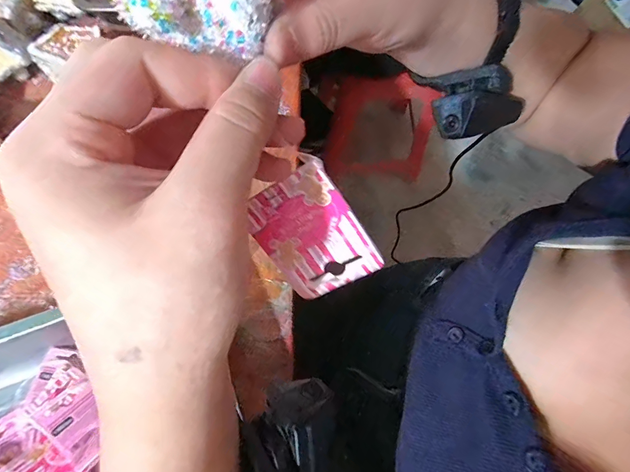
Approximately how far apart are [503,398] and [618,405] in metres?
0.053

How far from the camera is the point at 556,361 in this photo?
0.210m

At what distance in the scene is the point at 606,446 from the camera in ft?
0.586

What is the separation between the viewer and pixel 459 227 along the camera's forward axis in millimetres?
1207

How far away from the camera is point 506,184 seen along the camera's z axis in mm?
1298

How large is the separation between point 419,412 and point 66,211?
0.241 m

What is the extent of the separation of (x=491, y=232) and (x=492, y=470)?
109.3 centimetres

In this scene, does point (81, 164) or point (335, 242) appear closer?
point (81, 164)

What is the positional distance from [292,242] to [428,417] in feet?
0.540

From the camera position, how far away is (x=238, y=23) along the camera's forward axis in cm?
11.9

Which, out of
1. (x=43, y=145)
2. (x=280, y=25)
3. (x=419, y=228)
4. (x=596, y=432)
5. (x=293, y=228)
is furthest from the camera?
(x=419, y=228)

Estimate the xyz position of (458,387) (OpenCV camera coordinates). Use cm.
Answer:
(9.3, 9.8, 23.1)

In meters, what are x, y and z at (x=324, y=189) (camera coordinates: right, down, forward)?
(0.004, -0.019, 0.149)

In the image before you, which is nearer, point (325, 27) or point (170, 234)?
point (170, 234)

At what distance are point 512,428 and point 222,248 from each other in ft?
0.652

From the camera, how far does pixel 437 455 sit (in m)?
0.224

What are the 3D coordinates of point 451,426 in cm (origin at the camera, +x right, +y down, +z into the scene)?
(8.6, 12.0, 22.5)

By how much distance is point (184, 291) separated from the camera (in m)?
0.101

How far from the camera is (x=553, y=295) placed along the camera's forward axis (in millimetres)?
226

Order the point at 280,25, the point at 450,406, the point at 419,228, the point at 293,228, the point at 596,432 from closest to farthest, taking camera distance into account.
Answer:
1. the point at 280,25
2. the point at 293,228
3. the point at 596,432
4. the point at 450,406
5. the point at 419,228

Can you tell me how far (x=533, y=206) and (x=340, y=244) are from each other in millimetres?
1363

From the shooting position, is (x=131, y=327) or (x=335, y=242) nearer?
(x=131, y=327)

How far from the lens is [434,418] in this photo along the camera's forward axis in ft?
0.772
